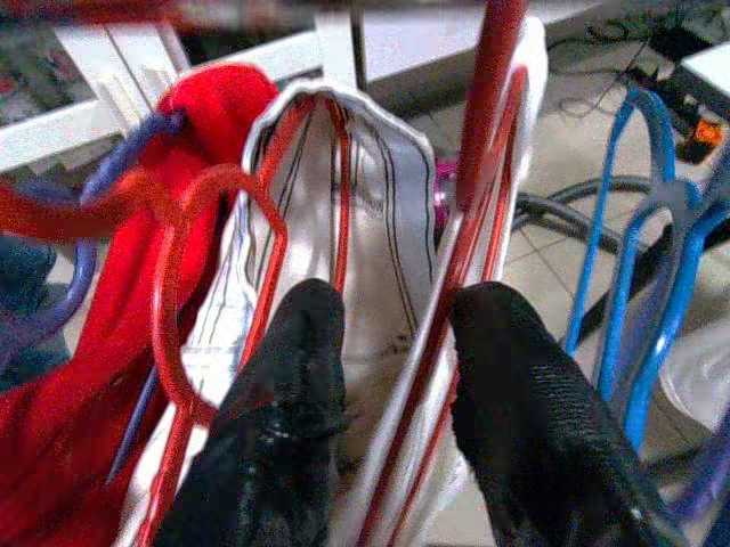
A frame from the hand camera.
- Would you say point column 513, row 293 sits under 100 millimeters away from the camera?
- yes
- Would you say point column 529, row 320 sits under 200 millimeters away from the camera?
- yes
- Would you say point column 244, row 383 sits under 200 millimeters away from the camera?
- yes
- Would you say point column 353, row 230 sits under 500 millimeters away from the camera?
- yes
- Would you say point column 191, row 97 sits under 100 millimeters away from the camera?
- no
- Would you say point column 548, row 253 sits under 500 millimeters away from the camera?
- no
